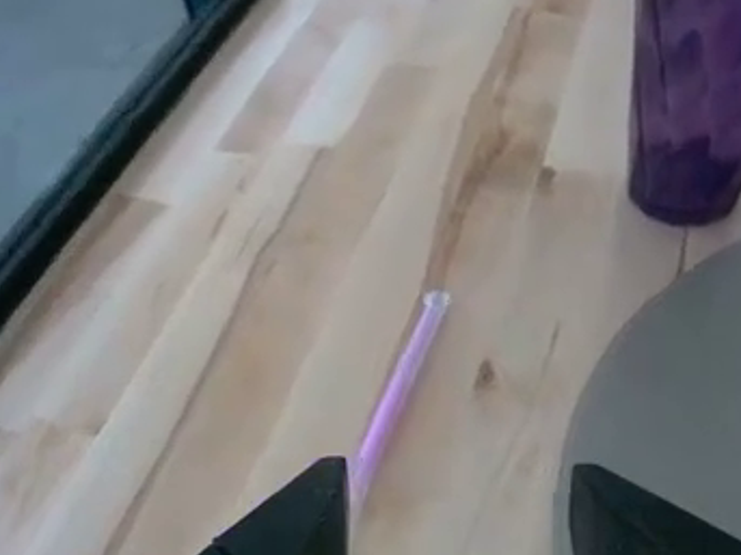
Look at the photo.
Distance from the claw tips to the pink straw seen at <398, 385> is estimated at 233 mm.
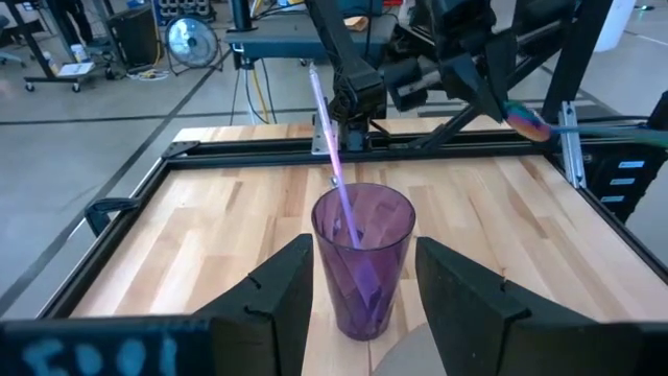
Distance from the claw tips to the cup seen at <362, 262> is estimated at 168 mm.
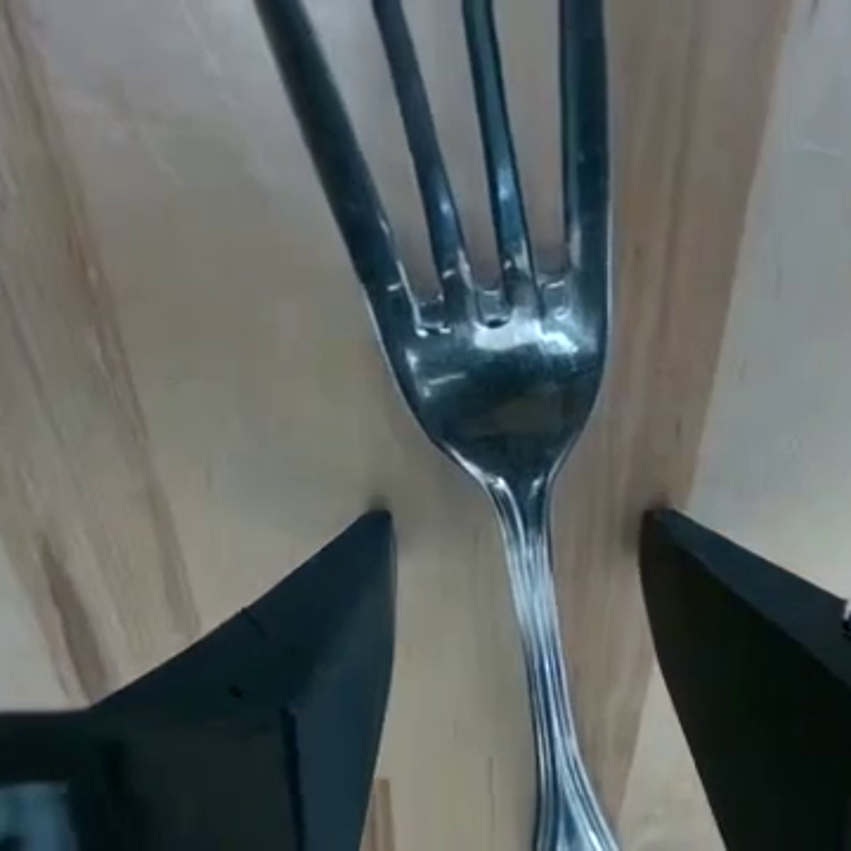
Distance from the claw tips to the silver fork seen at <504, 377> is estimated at 30 mm.
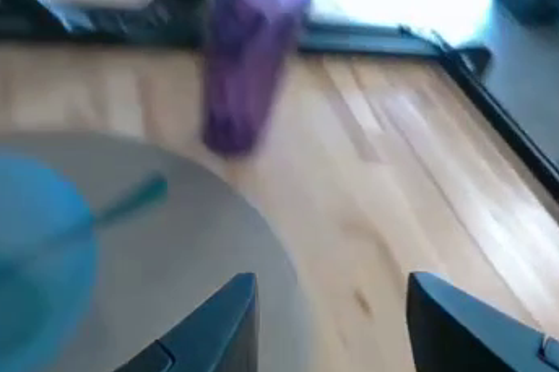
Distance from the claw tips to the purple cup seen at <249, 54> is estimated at 357 mm.
